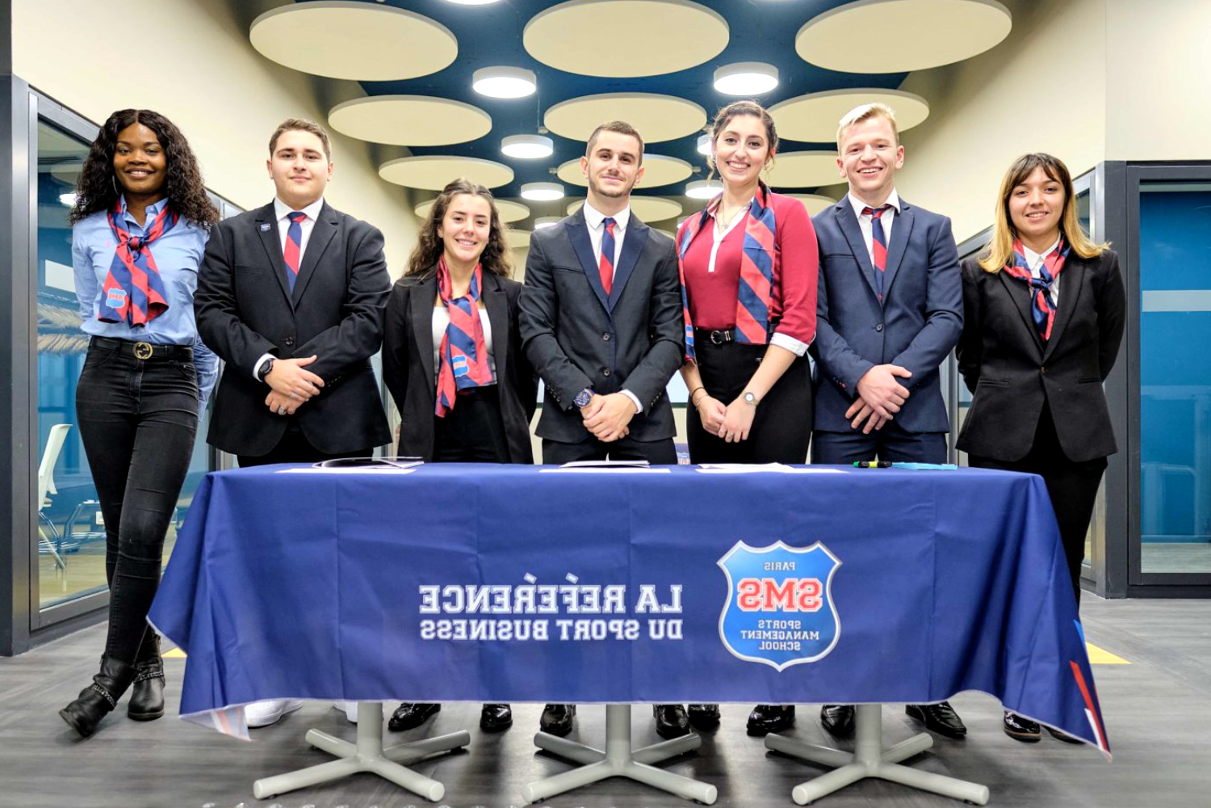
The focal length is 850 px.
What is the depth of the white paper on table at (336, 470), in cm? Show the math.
Endpoints: (280, 470), (415, 470)
Actual size ≈ 29.3 cm
Apparent size = 415 - 280 = 135 px
Distance = focal length · actual size / apparent size = 850 · 29.3 / 135 = 184.5 cm
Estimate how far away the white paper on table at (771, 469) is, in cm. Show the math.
Endpoints: (694, 468), (840, 469)
Actual size ≈ 32.0 cm
Apparent size = √((840 - 694)² + (469 - 468)²) = 146 px
Distance = focal length · actual size / apparent size = 850 · 32.0 / 146 = 186.3 cm
